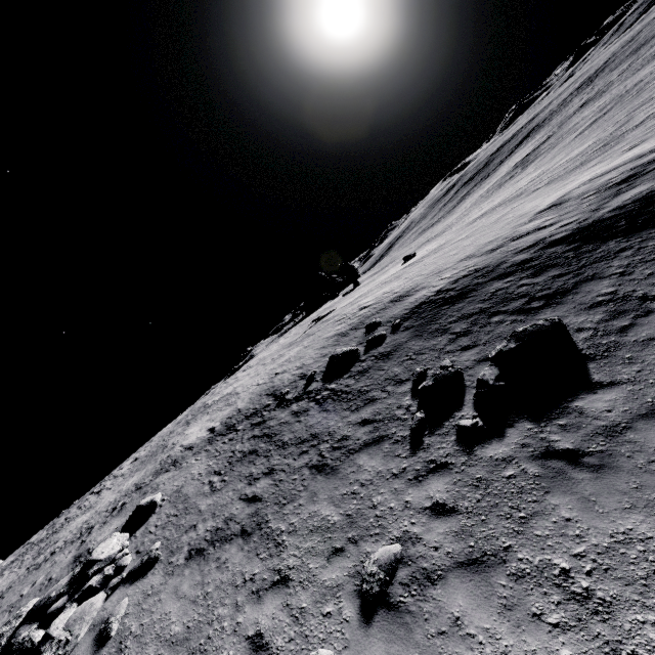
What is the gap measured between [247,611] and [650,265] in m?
13.1

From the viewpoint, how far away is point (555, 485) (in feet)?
18.5

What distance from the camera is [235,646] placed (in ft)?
20.4

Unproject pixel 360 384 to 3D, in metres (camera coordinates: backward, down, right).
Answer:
(-12.97, 2.25, 1.32)

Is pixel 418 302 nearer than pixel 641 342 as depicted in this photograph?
No

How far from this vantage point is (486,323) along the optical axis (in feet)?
37.5

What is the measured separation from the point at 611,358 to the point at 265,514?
9404 mm

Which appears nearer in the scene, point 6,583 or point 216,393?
point 6,583

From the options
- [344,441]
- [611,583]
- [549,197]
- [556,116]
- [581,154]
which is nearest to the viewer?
[611,583]

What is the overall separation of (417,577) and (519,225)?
61.1 ft

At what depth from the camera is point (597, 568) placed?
14.6ft

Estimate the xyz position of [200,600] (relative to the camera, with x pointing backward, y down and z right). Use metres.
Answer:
(-7.70, 6.42, -3.00)

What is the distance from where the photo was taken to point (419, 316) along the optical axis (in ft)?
50.3

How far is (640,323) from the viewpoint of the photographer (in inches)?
296

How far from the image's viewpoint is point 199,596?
7828 millimetres

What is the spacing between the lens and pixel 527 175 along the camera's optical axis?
36219mm

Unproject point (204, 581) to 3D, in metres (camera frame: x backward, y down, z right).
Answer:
(-8.16, 6.33, -3.07)

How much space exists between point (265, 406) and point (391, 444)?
9.47 meters

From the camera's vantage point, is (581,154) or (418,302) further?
(581,154)

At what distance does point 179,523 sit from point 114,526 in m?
4.95

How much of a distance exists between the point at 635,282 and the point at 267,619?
11.8m

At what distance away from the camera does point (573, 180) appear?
774 inches

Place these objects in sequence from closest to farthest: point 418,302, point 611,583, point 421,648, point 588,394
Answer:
point 611,583
point 421,648
point 588,394
point 418,302
